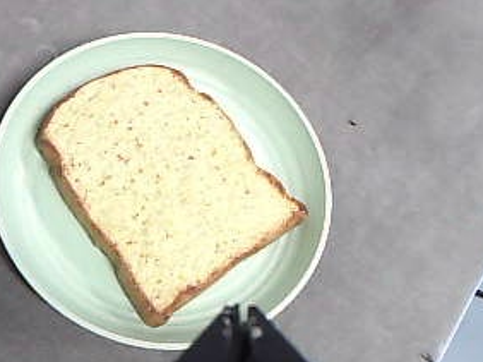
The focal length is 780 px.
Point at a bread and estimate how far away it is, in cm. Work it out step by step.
Position in the image: (153, 167)
Endpoints: (90, 82), (228, 269)
Apparent size = √((228 - 90)² + (269 - 82)²) = 232 px
Real size ≈ 14.2 cm
Depth = focal length × real size / apparent size = 780 × 14.2 / 232 = 47.7 cm
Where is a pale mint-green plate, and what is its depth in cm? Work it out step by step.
Position in the image: (47, 242)
Endpoints: (4, 241), (314, 132)
Apparent size = √((314 - 4)² + (241 - 132)²) = 329 px
Real size ≈ 20.1 cm
Depth = focal length × real size / apparent size = 780 × 20.1 / 329 = 47.7 cm
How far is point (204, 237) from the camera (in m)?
0.452
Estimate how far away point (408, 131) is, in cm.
53.7
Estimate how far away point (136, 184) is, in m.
0.455
